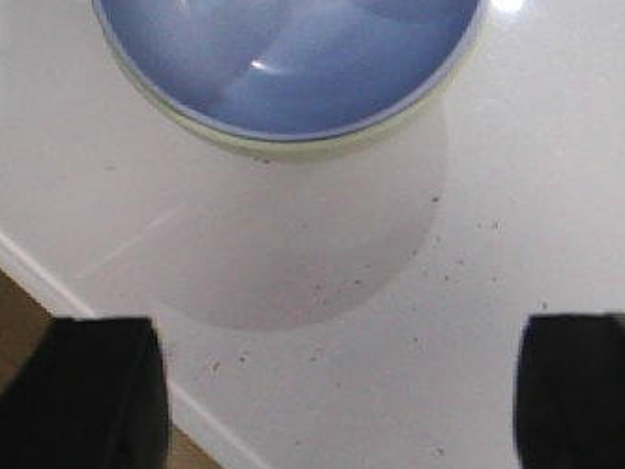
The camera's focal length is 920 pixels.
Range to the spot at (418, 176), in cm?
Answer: Roughly 34.4 cm.
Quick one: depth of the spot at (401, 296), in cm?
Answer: Roughly 33.1 cm.
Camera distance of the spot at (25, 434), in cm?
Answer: Roughly 9.0 cm.
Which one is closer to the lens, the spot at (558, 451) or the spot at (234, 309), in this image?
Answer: The spot at (558, 451).
